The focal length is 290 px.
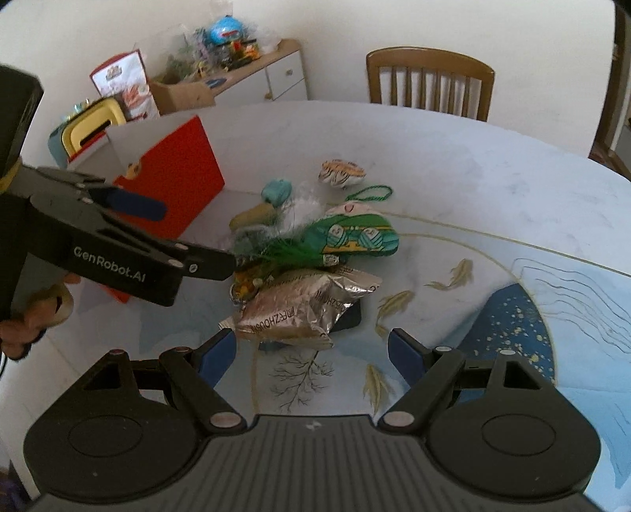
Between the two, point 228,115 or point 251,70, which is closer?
point 228,115

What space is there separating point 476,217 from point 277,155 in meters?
0.28

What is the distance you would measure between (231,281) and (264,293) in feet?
0.22

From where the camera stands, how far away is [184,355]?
0.08m

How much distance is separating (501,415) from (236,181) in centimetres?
39.2

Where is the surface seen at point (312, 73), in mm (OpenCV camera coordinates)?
(2, -804, 1056)

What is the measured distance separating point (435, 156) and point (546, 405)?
1.226ft

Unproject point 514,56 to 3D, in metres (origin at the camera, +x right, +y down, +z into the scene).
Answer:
(0.713, -0.732, 0.654)

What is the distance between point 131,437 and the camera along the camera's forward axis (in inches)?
1.77

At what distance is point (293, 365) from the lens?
21.4 cm

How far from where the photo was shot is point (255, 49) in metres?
0.85

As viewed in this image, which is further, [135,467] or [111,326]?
[111,326]

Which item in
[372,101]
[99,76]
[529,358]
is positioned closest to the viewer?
[529,358]

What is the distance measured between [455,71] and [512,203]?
0.77m

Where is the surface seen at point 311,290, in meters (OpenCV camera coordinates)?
(0.000, 0.018, 0.209)

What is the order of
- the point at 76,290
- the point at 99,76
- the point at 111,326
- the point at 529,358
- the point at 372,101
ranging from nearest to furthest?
the point at 529,358 < the point at 111,326 < the point at 76,290 < the point at 99,76 < the point at 372,101

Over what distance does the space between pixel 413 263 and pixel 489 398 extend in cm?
20.7

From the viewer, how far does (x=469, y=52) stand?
0.73 meters

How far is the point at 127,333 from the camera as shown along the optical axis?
25.4cm

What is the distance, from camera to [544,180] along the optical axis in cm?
30.5

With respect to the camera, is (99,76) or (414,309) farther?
(99,76)

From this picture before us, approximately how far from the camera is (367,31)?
0.83m

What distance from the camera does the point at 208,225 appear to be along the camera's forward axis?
335mm
